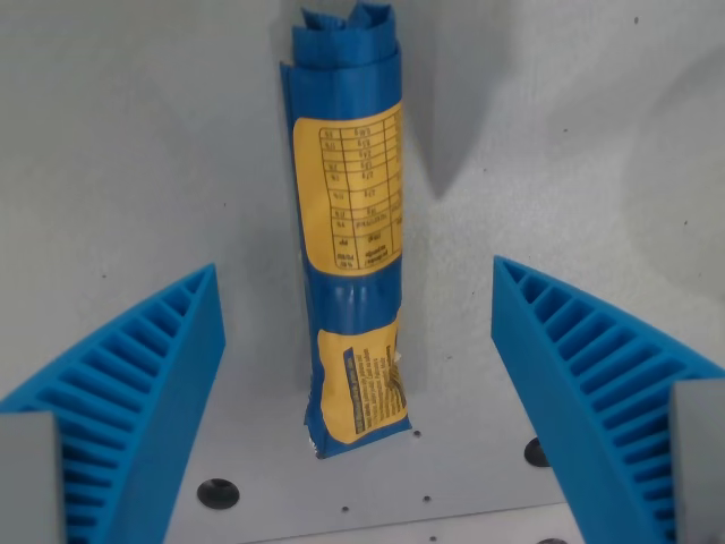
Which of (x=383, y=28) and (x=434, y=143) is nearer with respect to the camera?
(x=383, y=28)

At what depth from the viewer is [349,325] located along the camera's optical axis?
0.222m

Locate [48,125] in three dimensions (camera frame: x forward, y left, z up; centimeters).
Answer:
(22.1, 10.2, 4.9)

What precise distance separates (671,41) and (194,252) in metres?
0.171

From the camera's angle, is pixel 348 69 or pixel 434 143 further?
pixel 434 143

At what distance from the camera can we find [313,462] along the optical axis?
0.292 metres

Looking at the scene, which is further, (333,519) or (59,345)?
(333,519)

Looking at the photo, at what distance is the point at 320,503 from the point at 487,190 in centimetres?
15.8

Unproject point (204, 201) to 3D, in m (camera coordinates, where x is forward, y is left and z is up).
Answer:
(0.235, 0.055, 0.026)

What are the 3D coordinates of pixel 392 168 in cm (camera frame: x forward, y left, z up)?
(20.0, -0.8, 3.2)

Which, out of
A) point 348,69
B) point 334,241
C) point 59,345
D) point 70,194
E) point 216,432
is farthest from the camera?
point 216,432

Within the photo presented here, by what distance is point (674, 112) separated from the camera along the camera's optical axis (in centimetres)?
22.4

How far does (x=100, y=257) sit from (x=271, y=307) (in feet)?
0.205

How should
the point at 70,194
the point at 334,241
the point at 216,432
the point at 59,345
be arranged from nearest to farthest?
the point at 334,241 < the point at 70,194 < the point at 59,345 < the point at 216,432

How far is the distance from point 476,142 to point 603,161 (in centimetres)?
4.4

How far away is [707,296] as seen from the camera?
0.846 feet

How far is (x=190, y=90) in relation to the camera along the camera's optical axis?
217 mm

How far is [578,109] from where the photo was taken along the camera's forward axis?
8.78 inches

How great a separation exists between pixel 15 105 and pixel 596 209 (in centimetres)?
19.4

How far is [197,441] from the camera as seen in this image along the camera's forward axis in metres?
0.283

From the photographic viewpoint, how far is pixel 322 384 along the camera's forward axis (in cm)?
24.3

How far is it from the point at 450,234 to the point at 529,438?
101mm

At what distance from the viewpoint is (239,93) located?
0.218 meters
